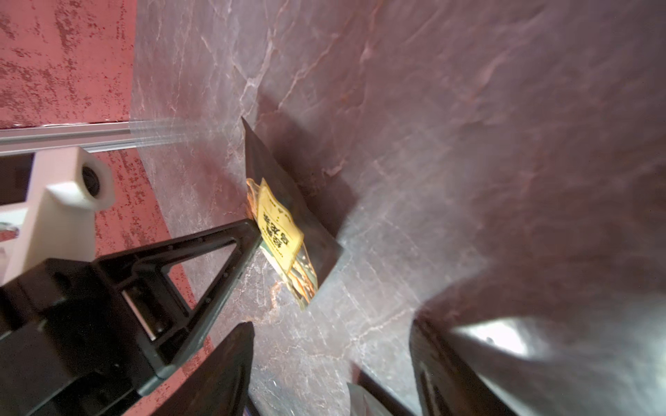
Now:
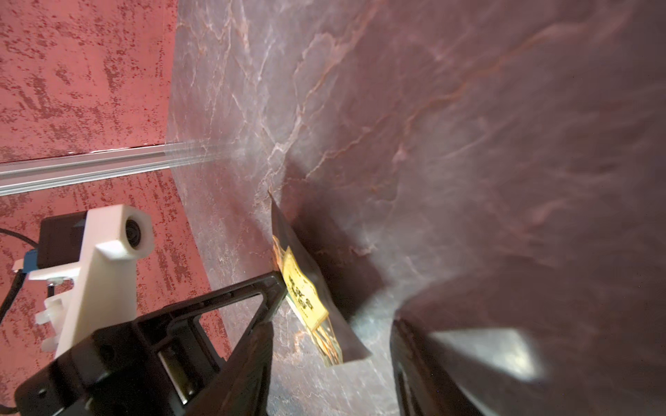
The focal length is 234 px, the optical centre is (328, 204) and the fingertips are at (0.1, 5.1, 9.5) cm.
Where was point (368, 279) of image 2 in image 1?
[341, 199]
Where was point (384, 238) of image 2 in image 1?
[354, 148]
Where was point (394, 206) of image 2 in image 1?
[362, 110]
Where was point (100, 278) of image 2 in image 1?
[52, 220]
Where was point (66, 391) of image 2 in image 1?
[14, 316]
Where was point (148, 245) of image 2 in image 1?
[109, 196]
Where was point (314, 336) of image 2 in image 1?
[290, 278]
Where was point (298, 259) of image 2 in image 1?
[273, 186]
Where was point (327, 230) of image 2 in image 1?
[301, 159]
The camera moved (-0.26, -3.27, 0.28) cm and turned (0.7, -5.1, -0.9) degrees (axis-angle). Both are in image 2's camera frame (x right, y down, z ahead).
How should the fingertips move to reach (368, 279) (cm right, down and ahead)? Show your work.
Same point in image 1: (341, 199)
Lens distortion: small
Corrected for the turn = (341, 199) rotated by (-0.7, 5.1, 0.9) degrees = (362, 202)
Disparity in y = 202 − 279 = -77 px
Pixels from centre = 202 − 204 = -2 px
Depth = (focal length × move down − pixels from centre × move ahead) / disparity = (234 × (-3.27) − (-2) × 0.28) / (-77) = (-765.18 − (-0.56)) / (-77) = -764.62 / (-77) = 9.9 cm
Right of the camera ≈ 1.7 cm
Down from the camera ≈ 3.0 cm
Offset = (right, down, depth) − fingertips = (1.7, 3.0, 9.9) − (0.1, 5.1, 9.5) = (1.6, -2.1, 0.4) cm
Between the fingers? maybe
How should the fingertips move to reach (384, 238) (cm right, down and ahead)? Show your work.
Same point in image 1: (354, 148)
Lens distortion: small
Corrected for the turn = (354, 148) rotated by (-0.7, 5.1, 0.9) degrees = (376, 151)
Disparity in y = 151 − 238 = -87 px
Pixels from centre = 151 − 204 = -53 px
Depth = (focal length × move down − pixels from centre × move ahead) / disparity = (234 × (-3.27) − (-53) × 0.28) / (-87) = (-765.18 − (-14.84)) / (-87) = -750.34 / (-87) = 8.6 cm
Right of the camera = (x − centre x) × depth / focal length = (384 − 328) × 8.6 / 234 = 2.1 cm
Down from the camera = (y − centre y) × depth / focal length = (238 − 204) × 8.6 / 234 = 1.2 cm
Offset = (right, down, depth) − fingertips = (2.1, 1.2, 8.6) − (0.1, 5.1, 9.5) = (2.0, -3.9, -0.9) cm
Between the fingers? no
